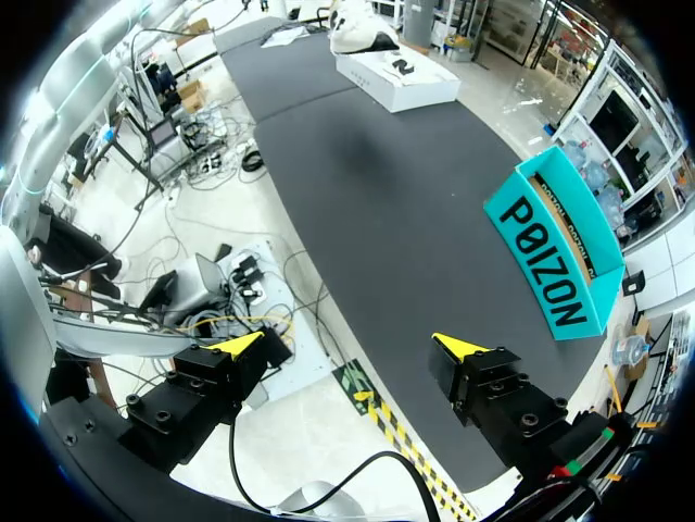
How much more depth does pixel (301, 296) have than pixel (254, 128)?
A) 127 centimetres B) 14 centimetres C) 29 centimetres D) 61 centimetres
D)
What is the distance between the camera and pixel (211, 411)?
A) 3 centimetres B) 1 centimetre C) 2 centimetres D) 5 centimetres
D)
Compared with pixel (201, 89), is pixel (285, 327) closer to the camera?
A) Yes B) No
A)
depth from camera for pixel (371, 355)
A) 67 centimetres B) 196 centimetres C) 115 centimetres D) 39 centimetres
D)
Could you estimate how far pixel (250, 276) is from the camera?
A) 35 centimetres B) 186 centimetres C) 107 centimetres D) 62 centimetres
C)
